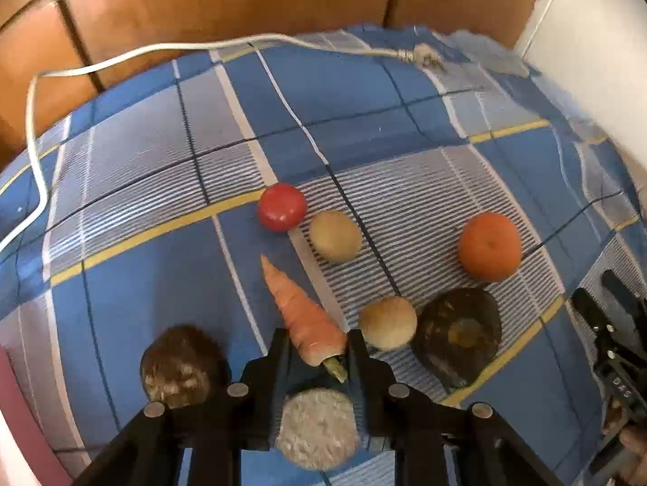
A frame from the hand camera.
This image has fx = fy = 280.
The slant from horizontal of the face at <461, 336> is 21 degrees.
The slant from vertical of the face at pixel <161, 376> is 82 degrees.
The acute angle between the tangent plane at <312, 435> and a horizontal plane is 4 degrees.
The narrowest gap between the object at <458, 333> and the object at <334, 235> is 4.3 centimeters.
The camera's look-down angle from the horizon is 65 degrees.
